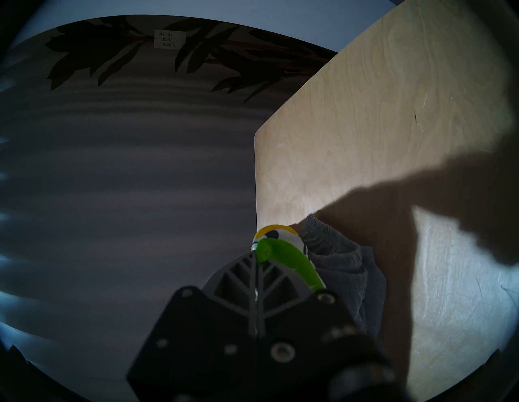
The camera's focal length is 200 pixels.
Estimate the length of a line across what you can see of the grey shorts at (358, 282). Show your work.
Physical span ≈ 12.5 cm
Endpoints: (318, 219), (381, 318)
Apparent span = sqrt((381 - 318)^2 + (318 - 219)^2) = 117 px
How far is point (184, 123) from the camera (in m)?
0.941
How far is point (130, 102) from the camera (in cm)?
86.2
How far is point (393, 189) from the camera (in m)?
0.172
